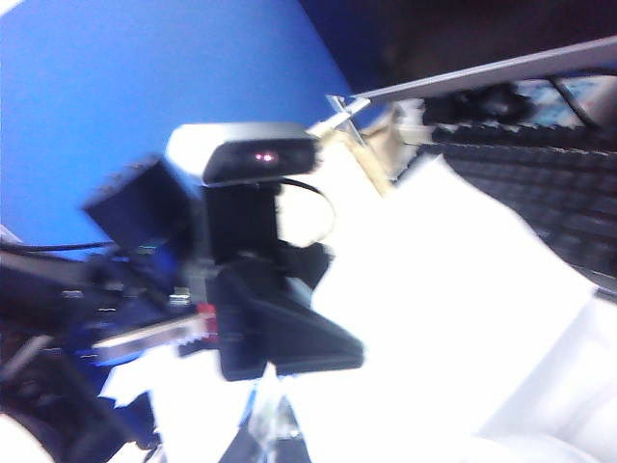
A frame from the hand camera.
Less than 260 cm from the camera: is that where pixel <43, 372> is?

yes

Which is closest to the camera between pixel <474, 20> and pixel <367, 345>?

Pixel <367, 345> is closer.

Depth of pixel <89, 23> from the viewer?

Close to 55.0 cm.

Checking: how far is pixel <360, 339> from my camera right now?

I'd say 19.4 cm.

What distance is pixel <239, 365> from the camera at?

Estimated at 21.4 cm.

